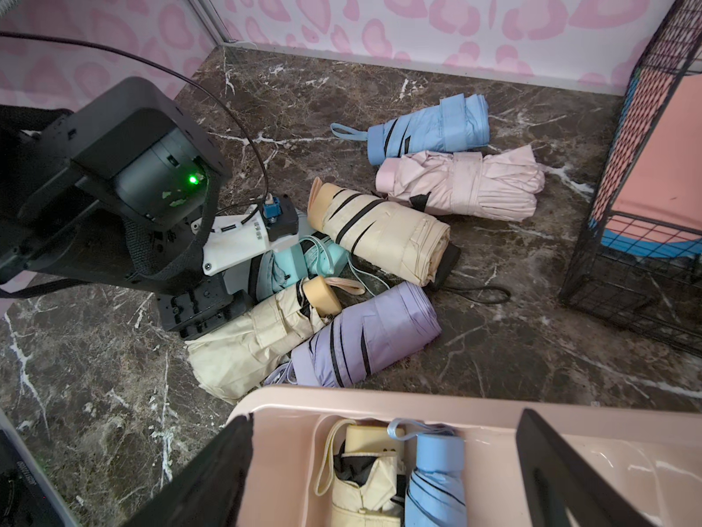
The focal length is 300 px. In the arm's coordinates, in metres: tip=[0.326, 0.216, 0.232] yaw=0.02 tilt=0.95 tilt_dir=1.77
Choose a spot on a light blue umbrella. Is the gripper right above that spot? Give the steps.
Light blue umbrella: at (450, 127)
Going straight down, the gripper lands at: (426, 428)
Offset right in the picture ≈ 0.054 m
Offset up in the picture ≈ 0.307 m
Picture right, in the arm's axes = (cos(yaw), sin(yaw)) = (cos(0.02), sin(0.02)) = (1.000, 0.020)
Picture up, in the arm's axes = (-sin(yaw), cos(yaw)) = (-0.020, 1.000)
Move = offset right × picture right + offset up × picture up = 0.054 × (1.000, 0.020) + 0.307 × (-0.020, 1.000) = (0.048, 0.308) m
New position = tip + move = (0.326, 0.216) + (0.048, 0.308) = (0.374, 0.524) m
Length of the move = √(0.048² + 0.308²) = 0.312 m
Lined up (within 0.02 m)? 0.312 ≥ 0.02, so no
